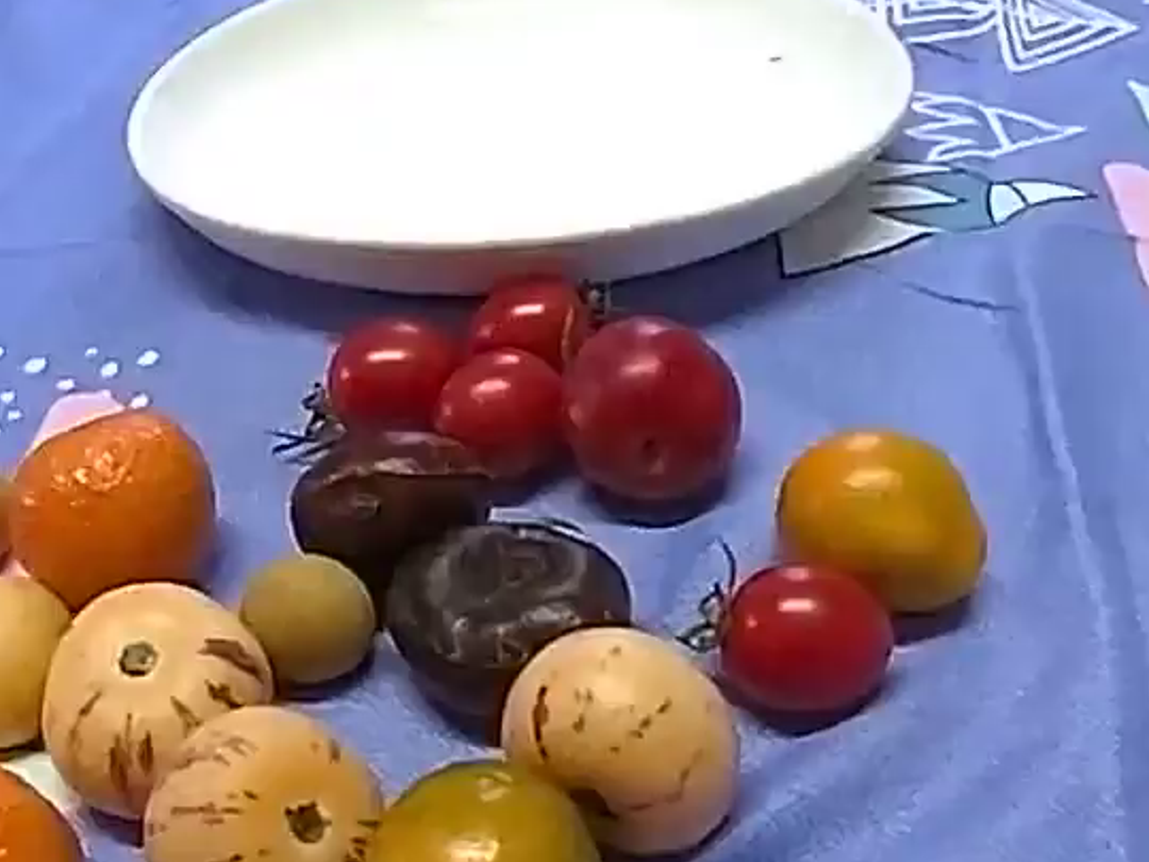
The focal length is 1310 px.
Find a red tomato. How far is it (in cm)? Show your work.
Position in the image: (654, 403)
Edge pixels: (653, 318), (653, 503)
Span in pixels = 503 - 318 = 185 px
Real span ~ 4.0 cm
Depth = focal length * real span / span in pixels = 1310 * 4.0 / 185 = 28.3 cm
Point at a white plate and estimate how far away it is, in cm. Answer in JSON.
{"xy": [584, 105], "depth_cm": 43.0}
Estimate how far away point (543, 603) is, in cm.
24.1
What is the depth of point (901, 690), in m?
0.249
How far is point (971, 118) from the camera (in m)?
0.434
